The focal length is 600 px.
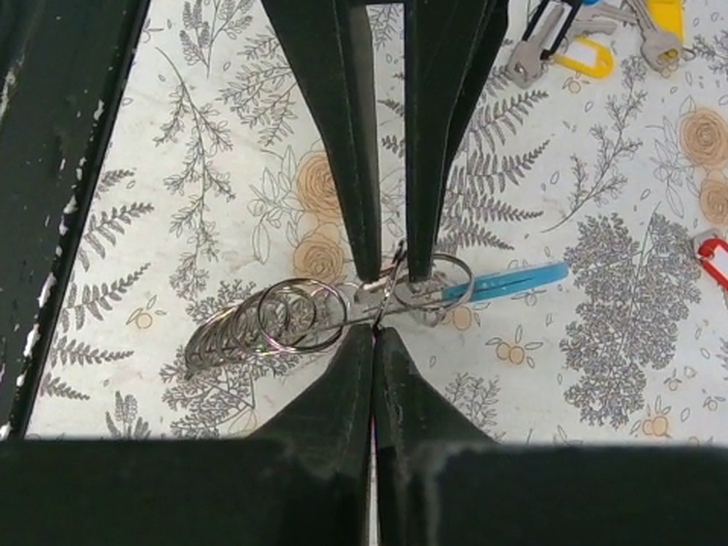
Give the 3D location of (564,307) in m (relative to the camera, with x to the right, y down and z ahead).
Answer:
(0.112, 0.020, 0.330)

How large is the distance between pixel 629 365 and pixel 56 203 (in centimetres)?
31.4

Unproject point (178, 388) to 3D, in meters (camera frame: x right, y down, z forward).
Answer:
(-0.089, 0.056, 0.288)

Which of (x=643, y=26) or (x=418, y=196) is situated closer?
(x=418, y=196)

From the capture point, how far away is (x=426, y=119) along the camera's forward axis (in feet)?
0.41

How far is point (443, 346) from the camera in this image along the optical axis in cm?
31.5

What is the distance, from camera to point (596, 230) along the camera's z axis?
0.34m

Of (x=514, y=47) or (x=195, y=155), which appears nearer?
(x=195, y=155)

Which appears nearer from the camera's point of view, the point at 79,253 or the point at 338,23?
the point at 338,23

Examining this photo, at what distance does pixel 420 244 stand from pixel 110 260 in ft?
0.66

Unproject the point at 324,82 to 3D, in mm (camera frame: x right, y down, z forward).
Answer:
(-8, -39, 122)

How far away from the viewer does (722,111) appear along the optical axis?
366mm

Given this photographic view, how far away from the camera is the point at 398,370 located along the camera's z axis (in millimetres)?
110

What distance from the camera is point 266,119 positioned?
31.2 centimetres

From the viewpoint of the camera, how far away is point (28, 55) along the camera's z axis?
0.29 m

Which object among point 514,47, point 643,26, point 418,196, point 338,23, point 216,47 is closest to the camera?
point 338,23

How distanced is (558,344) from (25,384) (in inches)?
10.59

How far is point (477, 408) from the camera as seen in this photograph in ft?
1.03

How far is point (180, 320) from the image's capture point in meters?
0.29

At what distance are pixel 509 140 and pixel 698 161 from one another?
0.12 m

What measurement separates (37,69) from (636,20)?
341mm

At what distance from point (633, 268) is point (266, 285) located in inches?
8.24

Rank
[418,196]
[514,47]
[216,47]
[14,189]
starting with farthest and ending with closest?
[514,47]
[216,47]
[14,189]
[418,196]
